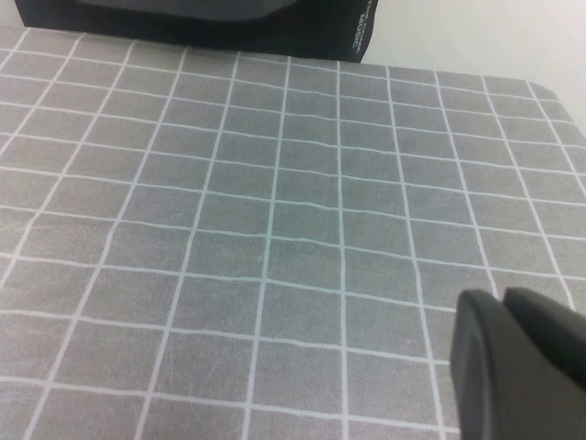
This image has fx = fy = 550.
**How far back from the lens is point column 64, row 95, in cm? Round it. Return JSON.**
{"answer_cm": 57}

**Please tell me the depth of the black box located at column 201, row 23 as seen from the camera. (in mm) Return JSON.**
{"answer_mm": 669}

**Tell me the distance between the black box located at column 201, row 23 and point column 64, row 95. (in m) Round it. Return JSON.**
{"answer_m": 0.19}

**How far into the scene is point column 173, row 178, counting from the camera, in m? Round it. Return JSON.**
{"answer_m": 0.49}

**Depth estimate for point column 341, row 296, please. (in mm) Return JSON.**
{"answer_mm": 410}

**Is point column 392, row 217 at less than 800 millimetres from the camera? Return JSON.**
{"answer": true}

